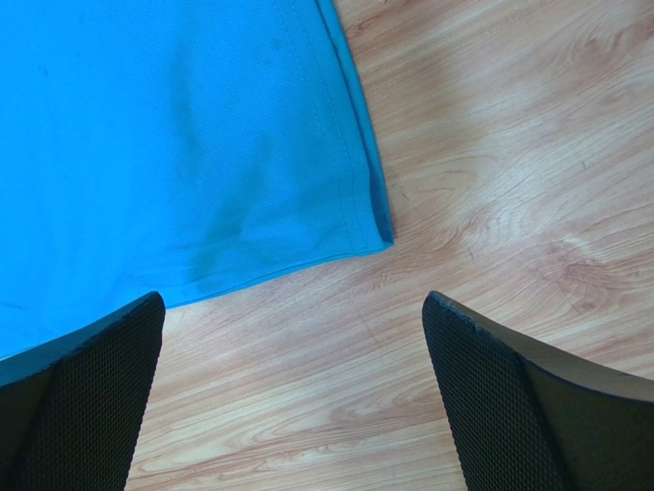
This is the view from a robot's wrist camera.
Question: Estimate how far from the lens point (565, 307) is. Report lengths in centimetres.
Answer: 21.3 cm.

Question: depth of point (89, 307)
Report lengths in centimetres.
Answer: I'd say 26.3 cm.

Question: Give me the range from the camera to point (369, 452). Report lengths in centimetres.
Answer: The camera is 25.8 cm from point (369, 452).

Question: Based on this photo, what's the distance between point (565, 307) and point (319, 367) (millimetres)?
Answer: About 127 mm, straight-line.

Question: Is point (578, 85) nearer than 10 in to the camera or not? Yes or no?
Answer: Yes

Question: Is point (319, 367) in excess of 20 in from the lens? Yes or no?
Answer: No

